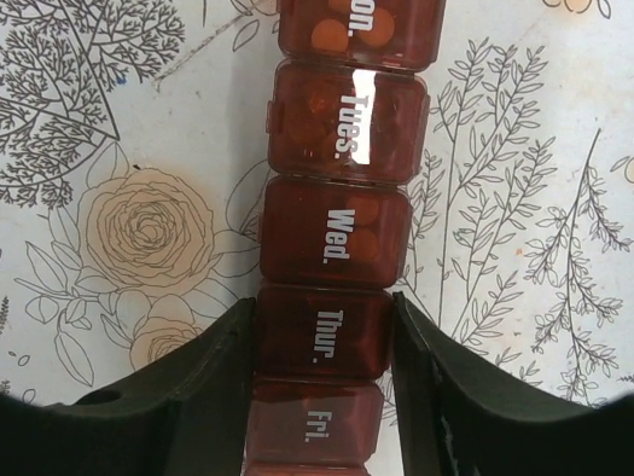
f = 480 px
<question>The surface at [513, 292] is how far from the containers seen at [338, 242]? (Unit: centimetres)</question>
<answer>7.2 cm.</answer>
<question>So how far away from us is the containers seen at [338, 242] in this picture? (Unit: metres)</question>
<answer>0.126 m.</answer>
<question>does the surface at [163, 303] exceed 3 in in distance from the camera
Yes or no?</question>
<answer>Yes.</answer>
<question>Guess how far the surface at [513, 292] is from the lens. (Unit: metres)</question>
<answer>0.159 m.</answer>
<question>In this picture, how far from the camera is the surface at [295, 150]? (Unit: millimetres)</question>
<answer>120 mm.</answer>
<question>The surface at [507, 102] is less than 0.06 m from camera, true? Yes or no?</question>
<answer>No.</answer>
